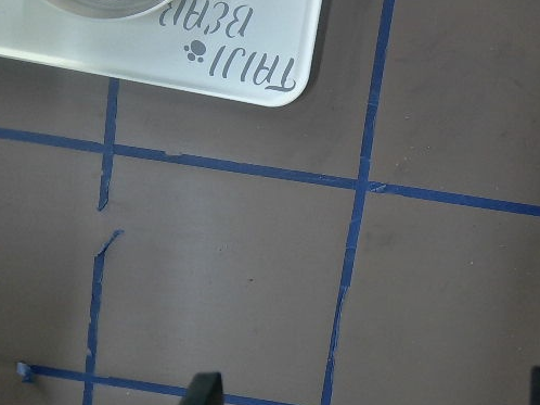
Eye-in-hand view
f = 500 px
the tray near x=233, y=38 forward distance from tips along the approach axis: 32 cm
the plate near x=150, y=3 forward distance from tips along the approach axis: 32 cm
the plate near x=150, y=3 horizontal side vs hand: Left
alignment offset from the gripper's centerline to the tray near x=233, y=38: 11 cm left; 18 cm up
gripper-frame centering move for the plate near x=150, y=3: 18 cm left; 21 cm up
